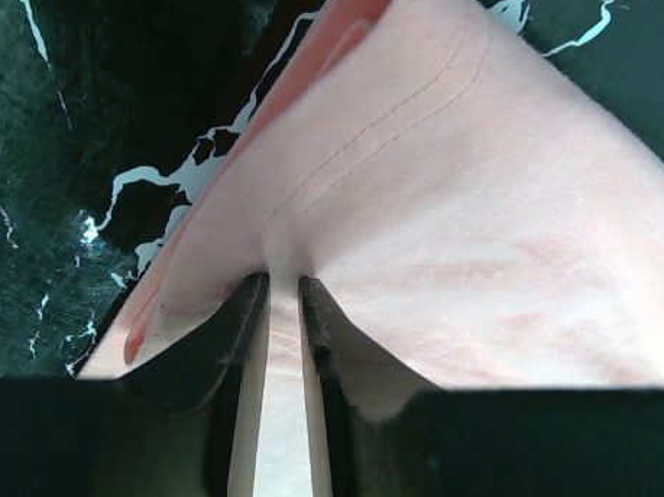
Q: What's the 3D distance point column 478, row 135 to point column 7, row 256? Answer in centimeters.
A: 11.2 cm
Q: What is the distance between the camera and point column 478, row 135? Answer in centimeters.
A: 13.6 cm
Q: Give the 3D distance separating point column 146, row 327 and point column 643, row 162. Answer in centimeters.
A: 14.1 cm
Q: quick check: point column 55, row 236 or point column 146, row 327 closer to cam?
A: point column 55, row 236
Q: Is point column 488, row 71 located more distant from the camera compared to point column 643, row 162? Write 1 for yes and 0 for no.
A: 0
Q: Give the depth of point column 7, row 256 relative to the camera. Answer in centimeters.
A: 12.2 cm
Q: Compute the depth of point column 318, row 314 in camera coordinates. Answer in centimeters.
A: 11.4 cm
